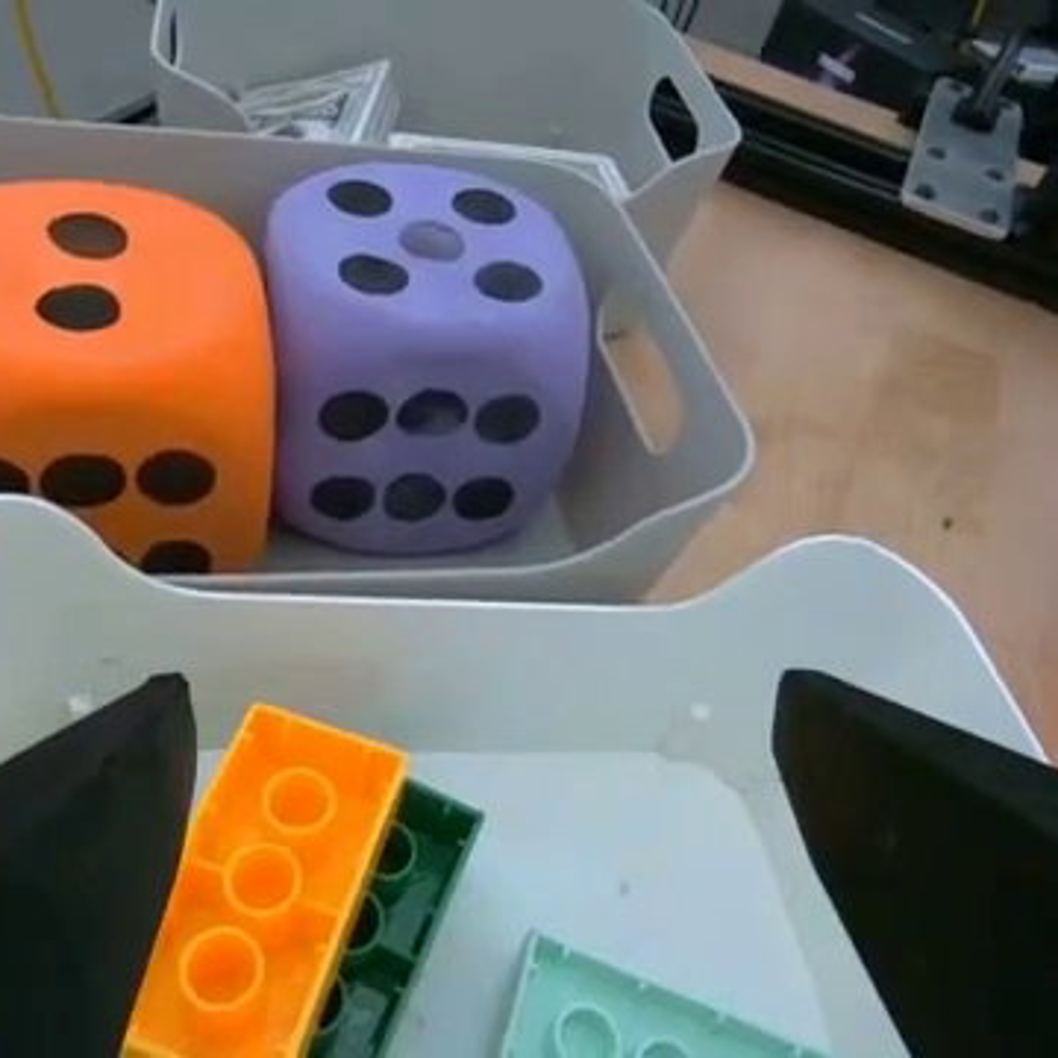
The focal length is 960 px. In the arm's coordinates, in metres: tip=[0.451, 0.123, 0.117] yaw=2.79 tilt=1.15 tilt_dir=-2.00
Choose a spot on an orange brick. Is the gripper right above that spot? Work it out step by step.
Orange brick: pixel (298, 809)
Spot straight below the gripper: (357, 996)
Error right in the image ≈ -0.016 m
Error up in the image ≈ 0.022 m
Image right, in the arm's axes = (cos(yaw), sin(yaw)) = (cos(2.79), sin(2.79)) = (-0.939, 0.344)
Image up, in the arm's axes = (-sin(yaw), cos(yaw)) = (-0.344, -0.939)
Move = error right × image right + error up × image up = -0.016 × (-0.939, 0.344) + 0.022 × (-0.344, -0.939) = (0.007, -0.026) m
Goal = tip + move = (0.451, 0.123) + (0.007, -0.026) = (0.458, 0.097) m
Distance to move = √(0.007² + (-0.026)²) = 0.027 m
Lined up (within 0.02 m)? 0.027 ≥ 0.02, so no
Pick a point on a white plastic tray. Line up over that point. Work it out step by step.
White plastic tray: pixel (577, 715)
Spot straight below the gripper: (357, 996)
Error right in the image ≈ 0.050 m
Error up in the image ≈ 0.066 m
Image right, in the arm's axes = (cos(yaw), sin(yaw)) = (cos(2.79), sin(2.79)) = (-0.939, 0.344)
Image up, in the arm's axes = (-sin(yaw), cos(yaw)) = (-0.344, -0.939)
Move = error right × image right + error up × image up = 0.050 × (-0.939, 0.344) + 0.066 × (-0.344, -0.939) = (-0.070, -0.045) m
Goal = tip + move = (0.451, 0.123) + (-0.070, -0.045) = (0.381, 0.078) m
Distance to move = √((-0.070)² + (-0.045)²) = 0.083 m
Lined up to begin with (within 0.02 m)? 0.083 ≥ 0.02, so no
